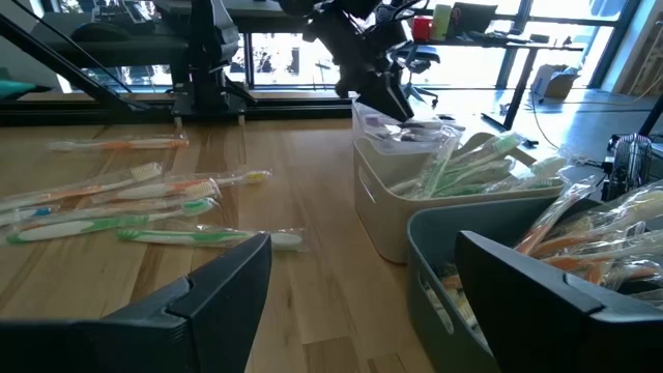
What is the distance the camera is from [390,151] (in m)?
0.411

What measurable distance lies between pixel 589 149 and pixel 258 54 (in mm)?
2919

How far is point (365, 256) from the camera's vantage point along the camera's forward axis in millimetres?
336

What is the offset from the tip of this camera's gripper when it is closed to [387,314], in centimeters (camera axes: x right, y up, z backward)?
(3.1, -8.7, -16.9)

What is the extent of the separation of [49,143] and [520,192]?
0.627m

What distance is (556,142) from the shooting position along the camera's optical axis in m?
2.849

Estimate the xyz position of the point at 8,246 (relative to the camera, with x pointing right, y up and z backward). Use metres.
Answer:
(-0.308, -0.055, -0.311)

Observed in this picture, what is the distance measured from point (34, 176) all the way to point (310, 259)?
372 millimetres

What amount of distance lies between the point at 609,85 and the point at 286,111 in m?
5.244

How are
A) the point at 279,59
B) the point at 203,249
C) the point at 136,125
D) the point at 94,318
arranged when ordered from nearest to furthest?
the point at 94,318
the point at 203,249
the point at 136,125
the point at 279,59

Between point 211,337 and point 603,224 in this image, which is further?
point 603,224

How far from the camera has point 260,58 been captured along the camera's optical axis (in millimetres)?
2947

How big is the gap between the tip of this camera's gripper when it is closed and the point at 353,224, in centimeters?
27.2

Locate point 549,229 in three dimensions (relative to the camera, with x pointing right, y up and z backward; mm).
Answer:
(173, -35, -273)

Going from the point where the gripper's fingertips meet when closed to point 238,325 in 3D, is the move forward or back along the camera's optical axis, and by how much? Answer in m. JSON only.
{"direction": "back", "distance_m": 0.031}

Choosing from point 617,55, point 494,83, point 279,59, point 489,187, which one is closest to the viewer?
point 489,187

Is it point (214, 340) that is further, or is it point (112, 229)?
point (112, 229)

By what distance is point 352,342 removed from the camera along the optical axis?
25.4 cm

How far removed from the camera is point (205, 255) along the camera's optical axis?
0.321m

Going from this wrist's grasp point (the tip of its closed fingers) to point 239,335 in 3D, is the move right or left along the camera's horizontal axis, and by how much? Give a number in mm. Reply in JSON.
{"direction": "left", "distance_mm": 34}

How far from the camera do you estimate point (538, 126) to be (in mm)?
3162

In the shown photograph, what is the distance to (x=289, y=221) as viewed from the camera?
378mm

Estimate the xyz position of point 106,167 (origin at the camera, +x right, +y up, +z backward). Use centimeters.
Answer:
(-31.2, 2.6, -44.8)

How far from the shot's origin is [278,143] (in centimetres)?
55.3

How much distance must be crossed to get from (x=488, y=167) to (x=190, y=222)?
1.108 feet

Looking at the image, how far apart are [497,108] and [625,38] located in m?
2.212
